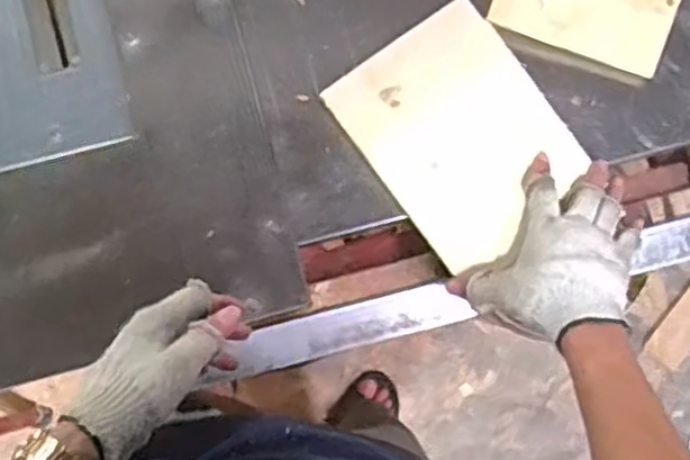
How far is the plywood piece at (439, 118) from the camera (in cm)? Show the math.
Opposite edges: (364, 61), (506, 253)
True size ≈ 21.2 cm
Size in the image = √((506 − 364)² + (253 − 61)²) = 239 px
Focal length ≈ 760 px
Depth = focal length × true size ÷ size in the image = 760 × 21.2 ÷ 239 = 67.4 cm
